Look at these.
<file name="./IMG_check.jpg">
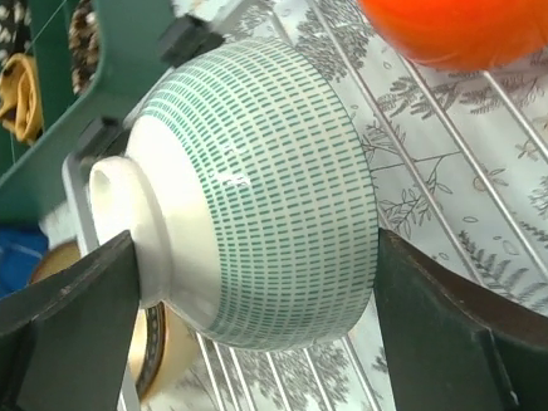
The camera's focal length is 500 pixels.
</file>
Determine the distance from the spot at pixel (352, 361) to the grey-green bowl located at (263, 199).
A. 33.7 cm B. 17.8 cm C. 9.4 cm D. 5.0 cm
B
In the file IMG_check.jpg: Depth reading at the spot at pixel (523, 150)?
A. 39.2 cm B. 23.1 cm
B
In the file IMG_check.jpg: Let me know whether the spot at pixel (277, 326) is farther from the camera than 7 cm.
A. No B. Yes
B
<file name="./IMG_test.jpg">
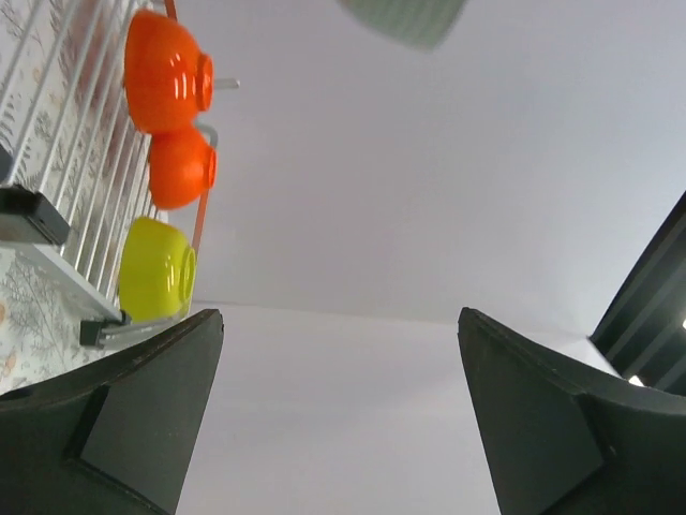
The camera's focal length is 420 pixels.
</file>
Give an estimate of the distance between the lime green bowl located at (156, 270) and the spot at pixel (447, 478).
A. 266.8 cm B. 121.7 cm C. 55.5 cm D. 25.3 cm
C
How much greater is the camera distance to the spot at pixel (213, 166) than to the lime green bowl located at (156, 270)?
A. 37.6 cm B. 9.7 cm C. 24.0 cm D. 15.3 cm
B
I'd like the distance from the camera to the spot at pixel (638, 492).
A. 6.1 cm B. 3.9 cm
A
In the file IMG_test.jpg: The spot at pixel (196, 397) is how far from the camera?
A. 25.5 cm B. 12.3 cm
B
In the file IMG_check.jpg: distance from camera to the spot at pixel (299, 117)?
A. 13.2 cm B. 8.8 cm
A
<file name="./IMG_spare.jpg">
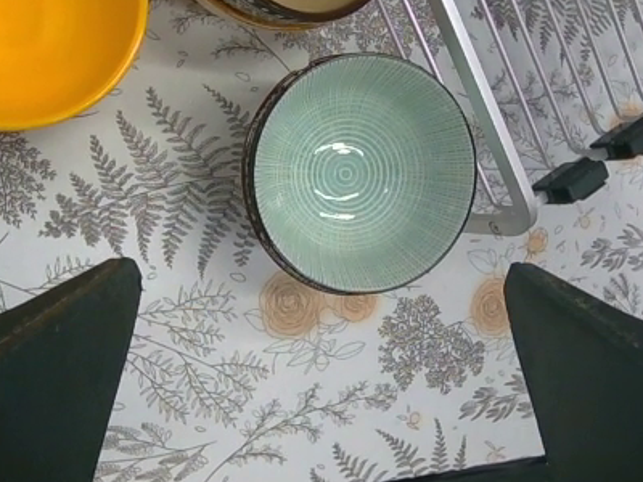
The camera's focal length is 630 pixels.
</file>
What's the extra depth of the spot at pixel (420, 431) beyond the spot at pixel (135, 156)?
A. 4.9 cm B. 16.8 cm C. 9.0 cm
C
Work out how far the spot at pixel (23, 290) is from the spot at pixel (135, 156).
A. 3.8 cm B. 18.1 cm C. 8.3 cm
C
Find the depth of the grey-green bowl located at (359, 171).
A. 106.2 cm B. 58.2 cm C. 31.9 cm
C
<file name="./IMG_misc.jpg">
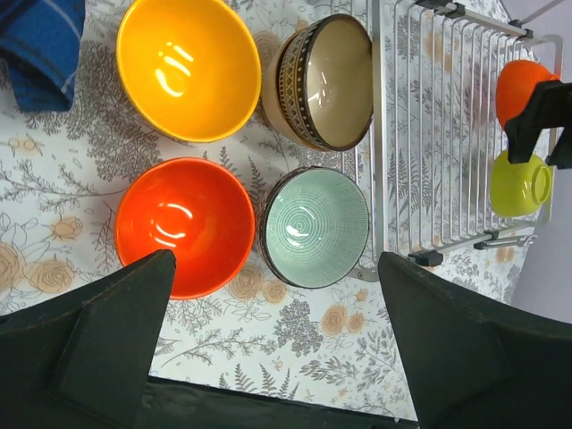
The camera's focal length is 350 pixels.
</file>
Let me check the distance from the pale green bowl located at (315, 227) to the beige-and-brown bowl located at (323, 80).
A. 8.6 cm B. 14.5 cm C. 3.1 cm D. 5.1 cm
B
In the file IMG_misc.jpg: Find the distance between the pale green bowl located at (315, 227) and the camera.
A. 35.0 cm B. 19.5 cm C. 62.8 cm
A
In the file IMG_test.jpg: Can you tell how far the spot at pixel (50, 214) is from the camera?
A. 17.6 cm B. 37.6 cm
A
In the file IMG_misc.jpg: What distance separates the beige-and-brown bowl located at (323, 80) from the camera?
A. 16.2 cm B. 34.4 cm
B
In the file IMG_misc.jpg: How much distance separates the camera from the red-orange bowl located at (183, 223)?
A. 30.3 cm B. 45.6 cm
A
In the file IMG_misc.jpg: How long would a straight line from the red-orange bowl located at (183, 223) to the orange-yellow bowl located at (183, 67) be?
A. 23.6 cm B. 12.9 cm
B
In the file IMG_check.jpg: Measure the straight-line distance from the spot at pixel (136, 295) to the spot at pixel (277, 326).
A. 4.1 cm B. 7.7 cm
A
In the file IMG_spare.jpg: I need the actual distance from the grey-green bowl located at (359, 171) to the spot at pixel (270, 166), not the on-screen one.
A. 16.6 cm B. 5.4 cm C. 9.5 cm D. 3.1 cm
B
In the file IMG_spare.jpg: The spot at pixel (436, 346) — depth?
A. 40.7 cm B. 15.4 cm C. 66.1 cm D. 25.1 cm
A
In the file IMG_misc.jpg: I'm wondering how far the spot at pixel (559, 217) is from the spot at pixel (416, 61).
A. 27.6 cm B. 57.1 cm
B
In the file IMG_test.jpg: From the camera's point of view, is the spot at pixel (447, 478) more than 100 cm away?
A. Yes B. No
B
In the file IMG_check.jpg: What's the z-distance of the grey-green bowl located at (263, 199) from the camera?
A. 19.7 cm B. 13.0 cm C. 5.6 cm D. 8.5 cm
B
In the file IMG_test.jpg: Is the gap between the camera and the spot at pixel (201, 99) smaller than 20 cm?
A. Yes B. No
B
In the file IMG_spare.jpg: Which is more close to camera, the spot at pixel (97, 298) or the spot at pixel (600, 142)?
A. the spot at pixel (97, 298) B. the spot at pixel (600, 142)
A
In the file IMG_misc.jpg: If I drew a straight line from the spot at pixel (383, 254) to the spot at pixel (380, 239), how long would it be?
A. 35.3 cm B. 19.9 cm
B
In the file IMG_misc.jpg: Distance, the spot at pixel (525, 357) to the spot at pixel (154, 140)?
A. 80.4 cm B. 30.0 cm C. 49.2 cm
B
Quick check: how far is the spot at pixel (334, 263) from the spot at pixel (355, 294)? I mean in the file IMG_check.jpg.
1.4 cm.
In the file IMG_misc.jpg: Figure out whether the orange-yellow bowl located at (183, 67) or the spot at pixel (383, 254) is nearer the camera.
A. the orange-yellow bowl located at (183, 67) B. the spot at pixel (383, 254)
B
